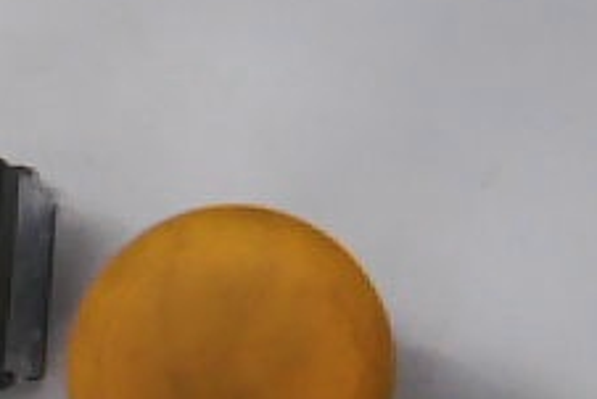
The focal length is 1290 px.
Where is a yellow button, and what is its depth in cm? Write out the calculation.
Location: (233, 347)
Edge pixels: (70, 371), (392, 371)
Size in the image = 392 − 70 = 322 px
True size ≈ 3.7 cm
Depth = focal length × true size ÷ size in the image = 1290 × 3.7 ÷ 322 = 14.8 cm
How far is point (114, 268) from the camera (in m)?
0.154
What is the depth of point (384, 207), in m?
0.226
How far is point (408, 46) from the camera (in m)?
0.233
